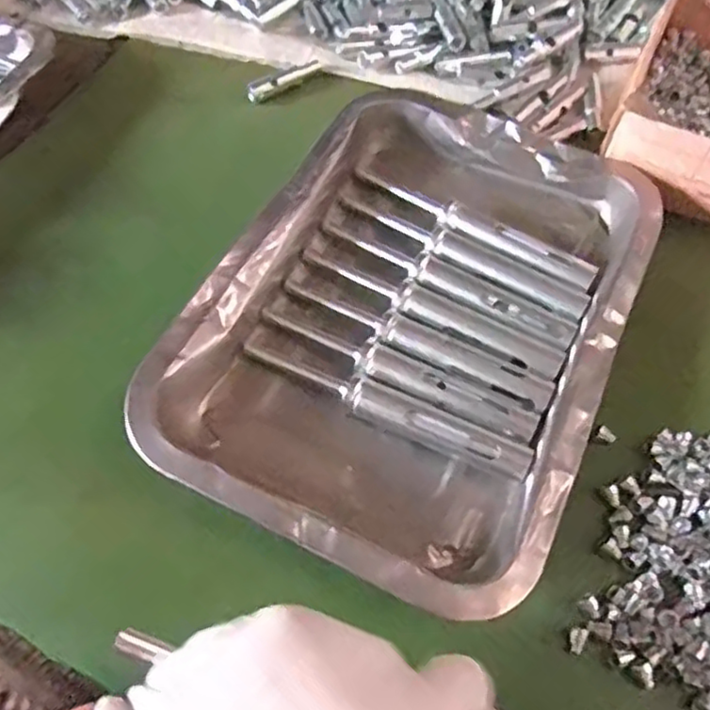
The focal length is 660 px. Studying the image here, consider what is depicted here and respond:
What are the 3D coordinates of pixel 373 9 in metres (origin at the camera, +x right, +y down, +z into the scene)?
(0.013, -0.238, 0.457)

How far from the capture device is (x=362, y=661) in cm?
20.0

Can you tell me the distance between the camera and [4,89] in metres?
0.40

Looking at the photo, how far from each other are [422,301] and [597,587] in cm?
15.1

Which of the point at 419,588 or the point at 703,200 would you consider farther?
the point at 703,200

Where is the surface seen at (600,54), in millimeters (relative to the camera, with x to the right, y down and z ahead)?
(161, -198, 436)

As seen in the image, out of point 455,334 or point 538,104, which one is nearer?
point 455,334

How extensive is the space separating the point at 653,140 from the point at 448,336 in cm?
14.8

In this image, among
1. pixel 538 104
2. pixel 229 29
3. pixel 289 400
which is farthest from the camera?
pixel 229 29

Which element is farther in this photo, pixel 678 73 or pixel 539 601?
pixel 678 73

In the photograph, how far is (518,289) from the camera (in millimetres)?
336

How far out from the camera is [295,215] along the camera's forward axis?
34.4 cm

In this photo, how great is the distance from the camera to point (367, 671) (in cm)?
19.9

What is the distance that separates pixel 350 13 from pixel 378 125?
0.14 meters

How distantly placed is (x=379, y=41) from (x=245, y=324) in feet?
0.76

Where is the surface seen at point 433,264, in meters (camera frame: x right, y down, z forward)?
(0.040, -0.047, 0.340)

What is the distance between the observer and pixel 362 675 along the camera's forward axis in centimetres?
19.8

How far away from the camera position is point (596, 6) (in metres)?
0.44

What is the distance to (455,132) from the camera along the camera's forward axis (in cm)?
37.7

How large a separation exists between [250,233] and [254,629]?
0.20 m

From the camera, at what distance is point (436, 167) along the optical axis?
382mm

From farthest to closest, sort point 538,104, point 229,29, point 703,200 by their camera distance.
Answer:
point 229,29 → point 538,104 → point 703,200

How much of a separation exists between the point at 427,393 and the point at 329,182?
5.16 inches
